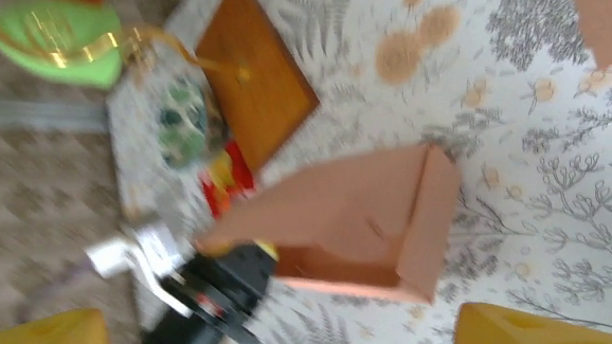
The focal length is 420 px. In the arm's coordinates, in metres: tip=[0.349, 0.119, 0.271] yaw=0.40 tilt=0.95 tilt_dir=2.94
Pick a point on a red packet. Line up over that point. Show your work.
Red packet: pixel (227, 181)
Going straight down, the gripper lands at: (581, 226)
Offset right in the image ≈ -0.347 m
Offset up in the image ≈ 0.036 m
Image right, in the arm's axes = (cos(yaw), sin(yaw)) = (cos(0.40), sin(0.40)) = (0.921, 0.389)
Image up, in the arm's axes = (-sin(yaw), cos(yaw)) = (-0.389, 0.921)
Move = offset right * image right + offset up * image up = -0.347 * (0.921, 0.389) + 0.036 * (-0.389, 0.921) = (-0.334, -0.102) m
Goal = tip + move = (0.349, 0.119) + (-0.334, -0.102) = (0.015, 0.017) m
Length of the move = sqrt((-0.334)^2 + (-0.102)^2) = 0.349 m
Lined up before moving (within 0.02 m)? 0.349 >= 0.02, so no
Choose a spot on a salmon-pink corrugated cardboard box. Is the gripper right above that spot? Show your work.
Salmon-pink corrugated cardboard box: pixel (359, 225)
Going straight down, the gripper lands at: (581, 226)
Offset right in the image ≈ -0.077 m
Offset up in the image ≈ 0.008 m
Image right, in the arm's axes = (cos(yaw), sin(yaw)) = (cos(0.40), sin(0.40)) = (0.921, 0.389)
Image up, in the arm's axes = (-sin(yaw), cos(yaw)) = (-0.389, 0.921)
Move = offset right * image right + offset up * image up = -0.077 * (0.921, 0.389) + 0.008 * (-0.389, 0.921) = (-0.074, -0.023) m
Goal = tip + move = (0.349, 0.119) + (-0.074, -0.023) = (0.275, 0.096) m
Length of the move = sqrt((-0.074)^2 + (-0.023)^2) = 0.077 m
Lined up (within 0.02 m)? 0.077 >= 0.02, so no
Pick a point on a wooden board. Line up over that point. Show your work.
Wooden board: pixel (265, 107)
Going straight down, the gripper lands at: (581, 226)
Offset right in the image ≈ -0.284 m
Offset up in the image ≈ 0.118 m
Image right, in the arm's axes = (cos(yaw), sin(yaw)) = (cos(0.40), sin(0.40)) = (0.921, 0.389)
Image up, in the arm's axes = (-sin(yaw), cos(yaw)) = (-0.389, 0.921)
Move = offset right * image right + offset up * image up = -0.284 * (0.921, 0.389) + 0.118 * (-0.389, 0.921) = (-0.307, -0.002) m
Goal = tip + move = (0.349, 0.119) + (-0.307, -0.002) = (0.042, 0.117) m
Length of the move = sqrt((-0.307)^2 + (-0.002)^2) = 0.307 m
Lined up before moving (within 0.02 m)? 0.307 >= 0.02, so no
